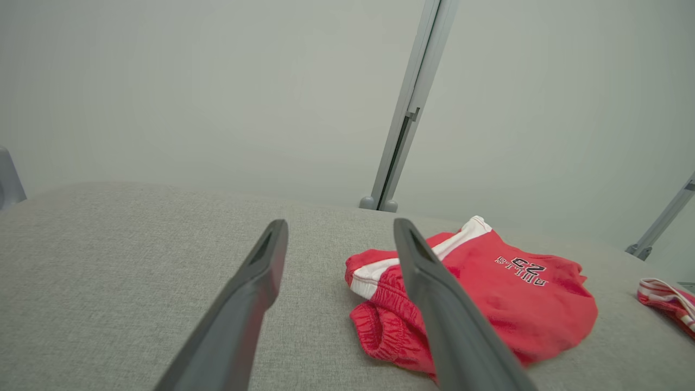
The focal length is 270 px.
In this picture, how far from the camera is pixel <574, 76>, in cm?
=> 65.0 cm.
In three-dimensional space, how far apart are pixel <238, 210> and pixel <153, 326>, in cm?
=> 18.7 cm.
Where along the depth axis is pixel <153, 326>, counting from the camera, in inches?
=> 7.5 in.
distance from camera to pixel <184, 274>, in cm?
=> 23.9 cm.
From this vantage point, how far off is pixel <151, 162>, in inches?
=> 26.8 in.
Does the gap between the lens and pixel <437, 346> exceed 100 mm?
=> No.
